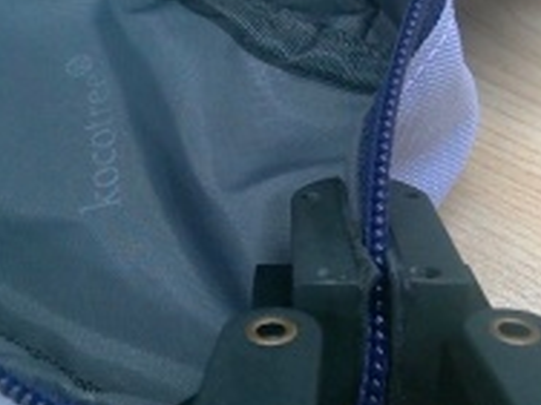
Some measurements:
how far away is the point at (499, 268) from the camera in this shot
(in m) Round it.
0.12 m
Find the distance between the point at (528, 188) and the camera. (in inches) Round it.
5 in
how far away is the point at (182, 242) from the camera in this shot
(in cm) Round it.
11 cm
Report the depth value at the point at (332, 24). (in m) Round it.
0.14 m
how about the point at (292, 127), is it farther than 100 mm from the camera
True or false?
true
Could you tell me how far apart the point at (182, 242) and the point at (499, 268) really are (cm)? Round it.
6 cm
